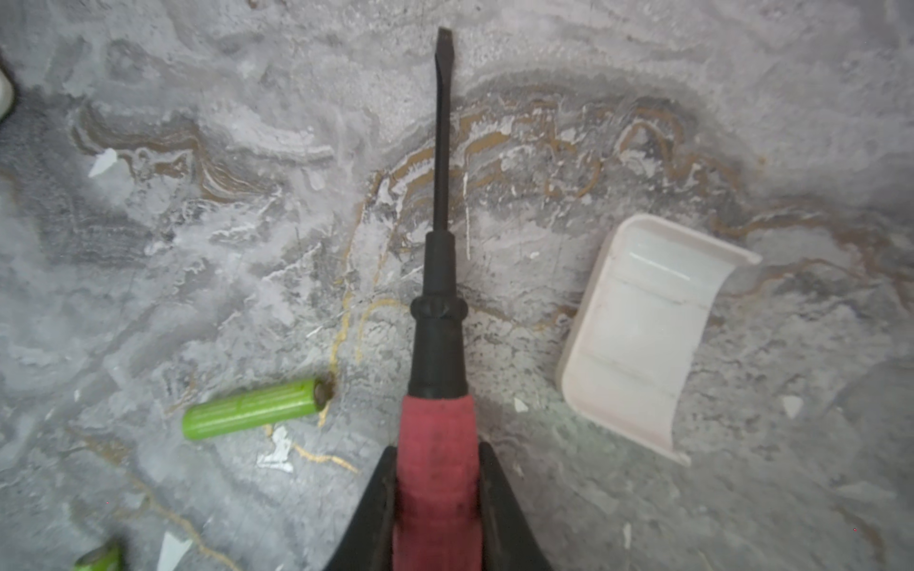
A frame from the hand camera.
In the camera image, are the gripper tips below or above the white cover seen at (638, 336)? In the camera image, the gripper tips are below the white cover seen at (638, 336).
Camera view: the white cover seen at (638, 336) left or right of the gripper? Right, judging by the image.
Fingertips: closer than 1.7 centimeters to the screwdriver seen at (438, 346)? nope
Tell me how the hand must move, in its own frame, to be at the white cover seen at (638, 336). It's 6.1 centimeters to the right, 3.2 centimeters up and 1.4 centimeters forward.
